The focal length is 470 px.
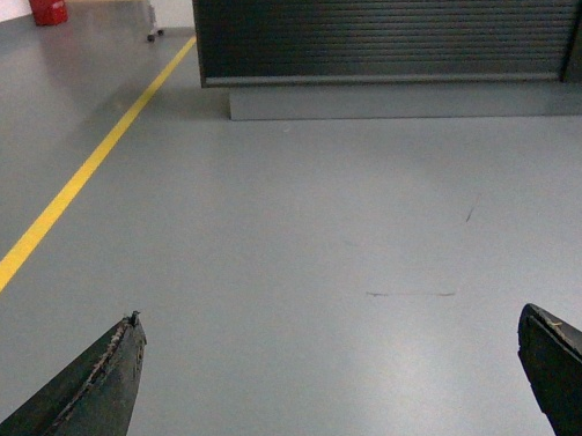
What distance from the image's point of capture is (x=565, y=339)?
0.278 ft

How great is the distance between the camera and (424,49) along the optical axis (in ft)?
5.528

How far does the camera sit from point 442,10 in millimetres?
1619

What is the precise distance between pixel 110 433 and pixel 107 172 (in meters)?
1.505

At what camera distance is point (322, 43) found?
65.87 inches

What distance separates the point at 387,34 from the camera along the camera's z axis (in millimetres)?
1658

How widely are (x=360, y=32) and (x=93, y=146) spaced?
1036 mm

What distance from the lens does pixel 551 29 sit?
1.653 metres

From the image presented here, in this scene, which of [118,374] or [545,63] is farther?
[545,63]

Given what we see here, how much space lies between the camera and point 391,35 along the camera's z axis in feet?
5.448

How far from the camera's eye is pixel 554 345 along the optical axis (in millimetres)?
86

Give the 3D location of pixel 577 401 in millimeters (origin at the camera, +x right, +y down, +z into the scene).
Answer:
(50, 32, 82)

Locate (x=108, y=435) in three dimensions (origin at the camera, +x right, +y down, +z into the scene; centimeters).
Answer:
(-3.3, 3.9, 8.4)

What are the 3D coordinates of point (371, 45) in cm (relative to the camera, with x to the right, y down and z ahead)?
(29.2, -62.5, 167.7)

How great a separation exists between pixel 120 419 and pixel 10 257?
46.72 inches

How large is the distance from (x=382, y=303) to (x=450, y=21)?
1.169m

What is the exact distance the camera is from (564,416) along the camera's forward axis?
0.280 feet

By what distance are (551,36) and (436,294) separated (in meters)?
1.238

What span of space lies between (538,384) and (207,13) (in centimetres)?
173.8
